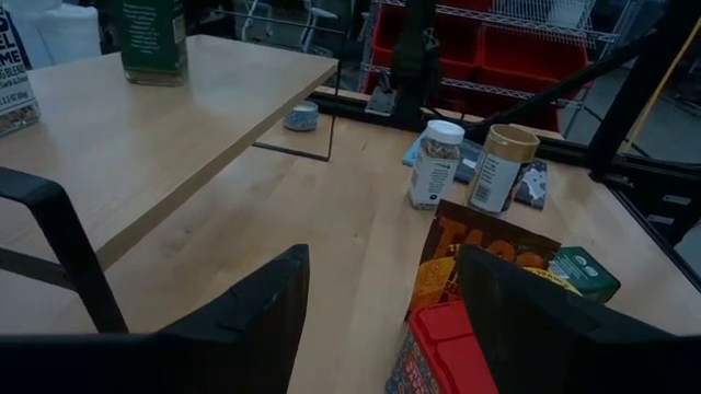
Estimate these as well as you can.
Query: vector from the fingertips to the jar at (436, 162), camera axes (x forward, y left, z up), in cm?
Result: (31.3, -8.9, 6.4)
Query: What would the coordinates of the brown packet be in the camera's reference frame (x forward, y left, z up), in cm?
Result: (24.4, -7.5, -1.8)
